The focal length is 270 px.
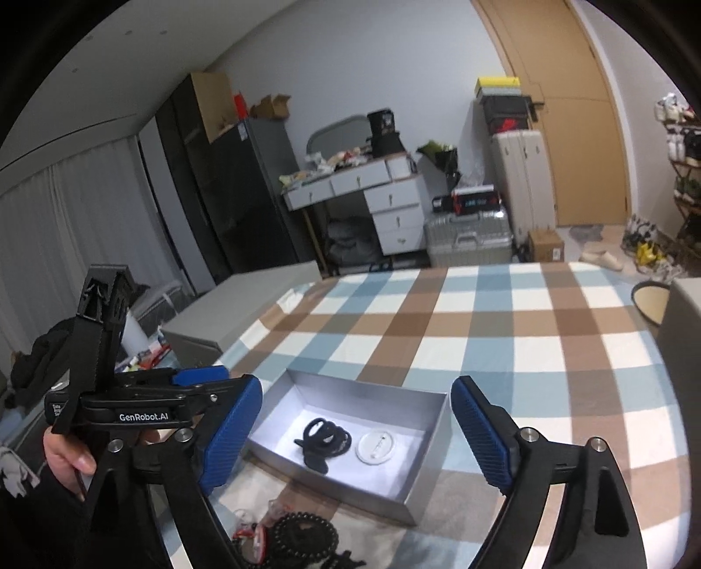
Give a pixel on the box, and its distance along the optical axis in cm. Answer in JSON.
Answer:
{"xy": [351, 385], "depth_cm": 24.8}

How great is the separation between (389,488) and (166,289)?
1.90 m

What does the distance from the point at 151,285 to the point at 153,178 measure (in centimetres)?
133.1

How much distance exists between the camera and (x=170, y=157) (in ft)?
6.67

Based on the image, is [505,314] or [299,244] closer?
[505,314]

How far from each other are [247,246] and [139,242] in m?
1.78

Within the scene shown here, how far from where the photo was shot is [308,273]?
69.3 cm

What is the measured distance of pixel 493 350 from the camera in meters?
0.30

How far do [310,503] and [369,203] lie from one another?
1679 mm

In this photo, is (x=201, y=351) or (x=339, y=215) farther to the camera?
(x=339, y=215)

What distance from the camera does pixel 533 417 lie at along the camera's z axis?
0.663ft

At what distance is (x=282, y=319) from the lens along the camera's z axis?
570 millimetres

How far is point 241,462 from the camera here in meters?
0.25

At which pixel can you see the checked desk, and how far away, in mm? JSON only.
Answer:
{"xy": [504, 333], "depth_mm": 320}

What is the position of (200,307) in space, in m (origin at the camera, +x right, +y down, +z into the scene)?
(-0.472, 0.009, 0.710)

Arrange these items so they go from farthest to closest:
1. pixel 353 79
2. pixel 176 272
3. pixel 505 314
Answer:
pixel 176 272 > pixel 353 79 > pixel 505 314

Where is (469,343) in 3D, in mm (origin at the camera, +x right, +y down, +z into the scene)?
(145, 51, 328)

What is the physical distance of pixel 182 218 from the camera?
240.1 centimetres

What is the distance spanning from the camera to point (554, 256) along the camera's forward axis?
1.08 metres
